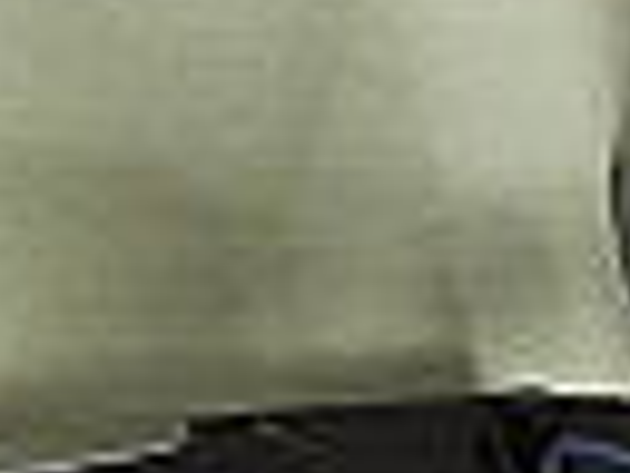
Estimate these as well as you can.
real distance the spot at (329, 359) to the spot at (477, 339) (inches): 8.2
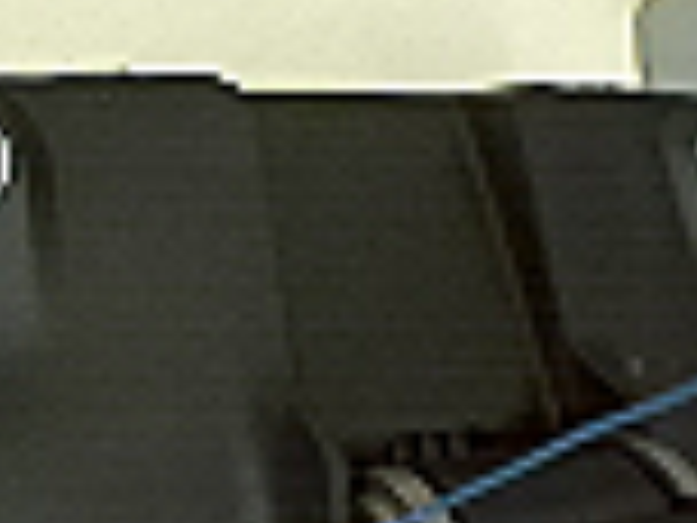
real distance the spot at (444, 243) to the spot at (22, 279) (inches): 11.0
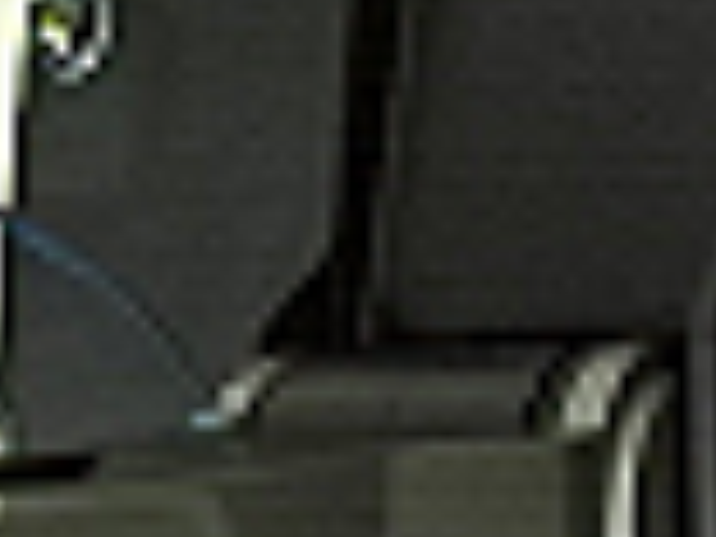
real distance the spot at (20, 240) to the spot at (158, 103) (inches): 4.4
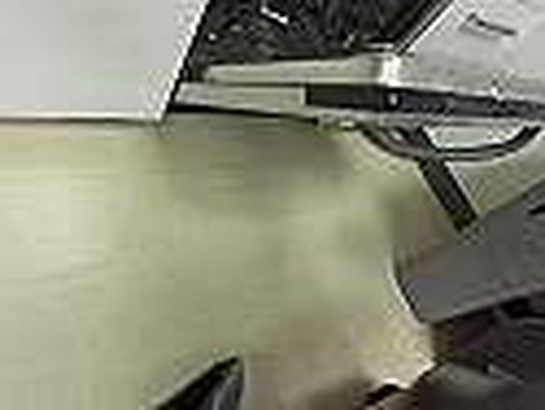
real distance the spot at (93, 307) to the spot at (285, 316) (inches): 17.4
